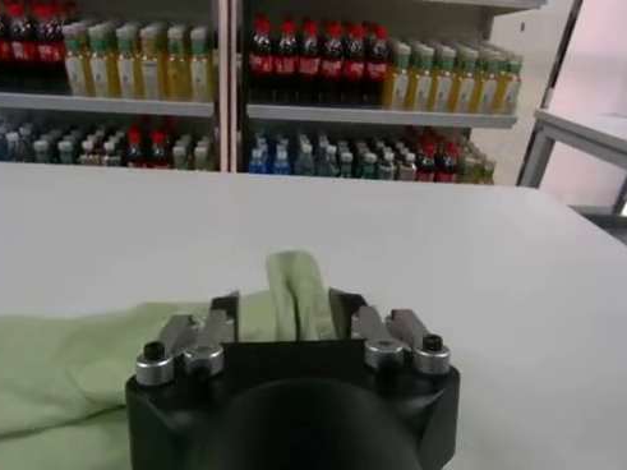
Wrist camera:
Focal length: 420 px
**Question:** depth from camera for the spot at pixel [12, 434]
Report lengths in m. No need to be exact.
**Answer:** Around 0.2 metres.

**Question:** depth from camera for the spot at pixel [275, 95]
Report lengths in m. No need to be exact.
**Answer:** Around 1.3 metres.

**Question:** depth from camera for the spot at pixel [517, 290]
Report lengths in m. No need to be exact.
**Answer:** Around 0.4 metres.

**Question:** depth from camera for the spot at pixel [438, 118]
Report lengths in m. No need to be exact.
**Answer:** Around 1.4 metres.

